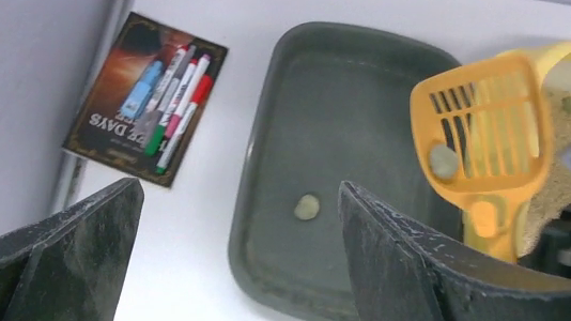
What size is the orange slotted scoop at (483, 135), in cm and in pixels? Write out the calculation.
True span ≈ 15.2 cm
Edge pixels: (464, 66), (516, 249)
Apparent span = √((516 - 464)² + (249 - 66)²) = 190 px
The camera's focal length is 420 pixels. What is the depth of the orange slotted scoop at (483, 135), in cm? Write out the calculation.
Distance from the camera = focal length · true span / apparent span = 420 · 15.2 / 190 = 33.6 cm
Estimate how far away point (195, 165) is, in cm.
54.4
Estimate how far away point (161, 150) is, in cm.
53.5
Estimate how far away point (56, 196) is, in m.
0.55
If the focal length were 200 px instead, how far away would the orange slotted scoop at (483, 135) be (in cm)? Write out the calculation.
Distance from the camera = focal length · true span / apparent span = 200 · 15.2 / 190 = 16.0 cm
